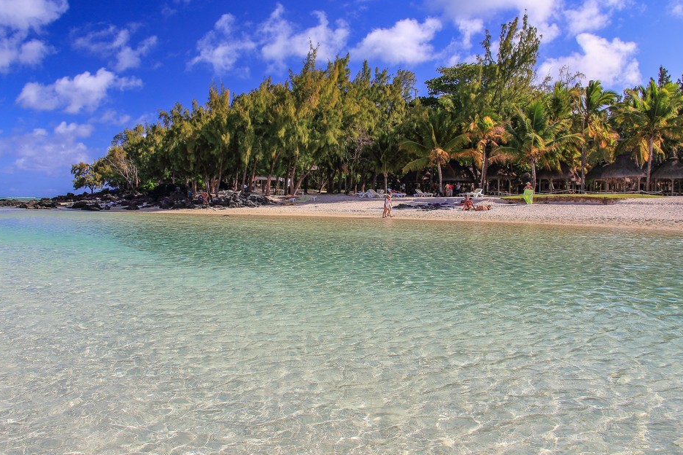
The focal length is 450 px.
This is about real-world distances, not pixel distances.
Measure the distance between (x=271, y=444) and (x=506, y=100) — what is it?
4138cm

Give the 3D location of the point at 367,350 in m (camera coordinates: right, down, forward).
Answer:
(0.28, 1.33, 4.89)

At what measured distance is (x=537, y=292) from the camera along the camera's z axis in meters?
7.60

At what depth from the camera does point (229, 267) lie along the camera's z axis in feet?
32.3

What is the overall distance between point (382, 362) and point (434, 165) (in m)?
37.1

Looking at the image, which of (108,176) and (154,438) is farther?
(108,176)

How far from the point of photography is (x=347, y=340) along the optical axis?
17.1 feet

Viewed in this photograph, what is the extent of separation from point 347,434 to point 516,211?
25508 mm

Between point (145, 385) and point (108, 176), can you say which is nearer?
point (145, 385)

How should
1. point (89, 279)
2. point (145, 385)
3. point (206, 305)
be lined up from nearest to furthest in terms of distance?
point (145, 385), point (206, 305), point (89, 279)

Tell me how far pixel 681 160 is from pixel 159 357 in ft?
156

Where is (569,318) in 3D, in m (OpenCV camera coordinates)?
(3.07, 1.22, 6.12)

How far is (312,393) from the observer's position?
12.7ft

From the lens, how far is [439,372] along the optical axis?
4323mm

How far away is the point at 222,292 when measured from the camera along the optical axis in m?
7.53

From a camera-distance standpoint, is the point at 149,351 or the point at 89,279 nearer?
the point at 149,351

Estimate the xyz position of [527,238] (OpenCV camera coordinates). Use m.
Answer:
(6.64, 0.40, 16.14)

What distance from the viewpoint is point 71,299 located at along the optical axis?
695cm

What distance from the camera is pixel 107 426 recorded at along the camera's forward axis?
3.29 metres

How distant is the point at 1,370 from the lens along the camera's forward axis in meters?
4.25

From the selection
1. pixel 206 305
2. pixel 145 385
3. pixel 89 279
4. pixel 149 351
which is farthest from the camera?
pixel 89 279

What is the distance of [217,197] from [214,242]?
22.3 m

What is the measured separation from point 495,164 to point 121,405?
4604cm
